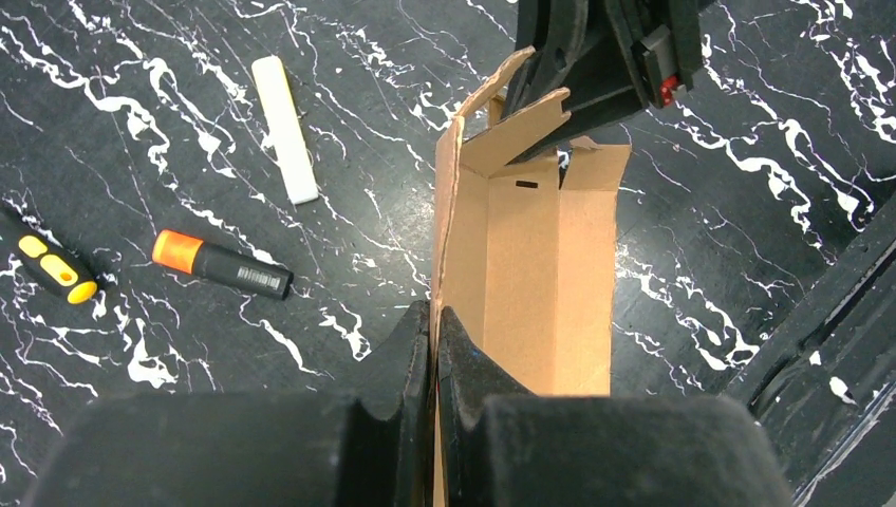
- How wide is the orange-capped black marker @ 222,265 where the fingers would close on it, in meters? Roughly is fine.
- 0.03m, roughly.
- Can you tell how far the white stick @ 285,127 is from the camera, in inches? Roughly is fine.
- It's 14in away.
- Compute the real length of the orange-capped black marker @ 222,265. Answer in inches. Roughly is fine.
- Somewhere around 4in.
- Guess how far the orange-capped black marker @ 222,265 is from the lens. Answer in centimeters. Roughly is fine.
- That's 35cm.
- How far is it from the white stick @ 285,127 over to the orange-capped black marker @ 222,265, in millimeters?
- ~119mm
